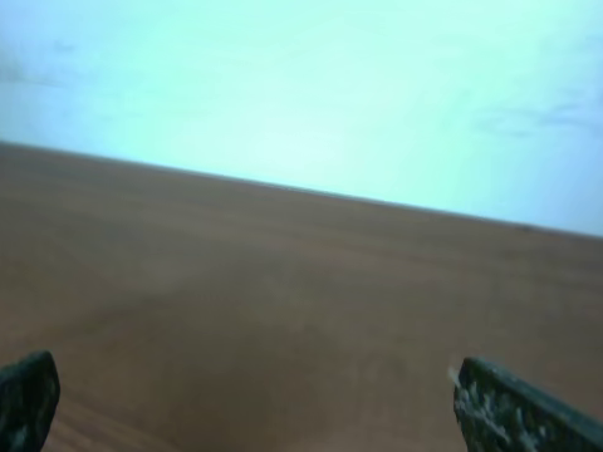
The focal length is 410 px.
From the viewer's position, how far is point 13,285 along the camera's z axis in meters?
0.404

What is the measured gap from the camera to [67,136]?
0.660 metres

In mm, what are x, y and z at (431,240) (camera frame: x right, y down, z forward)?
(152, 17, 502)

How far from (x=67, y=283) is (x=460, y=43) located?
48.9cm

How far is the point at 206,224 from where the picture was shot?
0.510m

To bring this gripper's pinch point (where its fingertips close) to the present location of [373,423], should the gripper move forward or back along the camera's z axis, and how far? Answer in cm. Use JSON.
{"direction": "forward", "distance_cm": 21.6}

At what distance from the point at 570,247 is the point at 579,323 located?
12.7cm

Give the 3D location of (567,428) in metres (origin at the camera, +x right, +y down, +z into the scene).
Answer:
(0.041, 0.031, 0.067)

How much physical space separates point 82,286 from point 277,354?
221 mm

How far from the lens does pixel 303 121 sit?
0.538 metres

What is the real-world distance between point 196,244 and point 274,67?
9.47 inches

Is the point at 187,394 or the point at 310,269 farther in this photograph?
the point at 310,269

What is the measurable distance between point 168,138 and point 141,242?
0.205 m

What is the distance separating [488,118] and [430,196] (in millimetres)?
117

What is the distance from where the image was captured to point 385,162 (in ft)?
1.774

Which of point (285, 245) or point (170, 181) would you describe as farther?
point (170, 181)

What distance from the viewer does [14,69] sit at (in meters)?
0.614

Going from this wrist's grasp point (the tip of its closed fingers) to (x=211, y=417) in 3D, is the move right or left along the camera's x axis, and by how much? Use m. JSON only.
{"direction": "left", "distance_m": 0.059}

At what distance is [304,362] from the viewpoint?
0.351 metres

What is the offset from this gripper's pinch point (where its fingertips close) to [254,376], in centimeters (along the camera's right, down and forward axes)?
(-3.0, 9.0, 24.2)

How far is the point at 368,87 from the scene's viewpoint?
493 mm

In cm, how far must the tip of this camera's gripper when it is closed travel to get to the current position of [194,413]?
24.9

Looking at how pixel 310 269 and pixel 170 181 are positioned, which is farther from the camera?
pixel 170 181

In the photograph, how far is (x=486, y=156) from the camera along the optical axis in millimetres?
504

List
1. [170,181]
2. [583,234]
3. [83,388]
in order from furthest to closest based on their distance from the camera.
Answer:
1. [170,181]
2. [583,234]
3. [83,388]

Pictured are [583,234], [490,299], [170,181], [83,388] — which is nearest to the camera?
[83,388]

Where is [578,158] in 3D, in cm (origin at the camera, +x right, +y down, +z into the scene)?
(30.4, -7.4, 48.0)
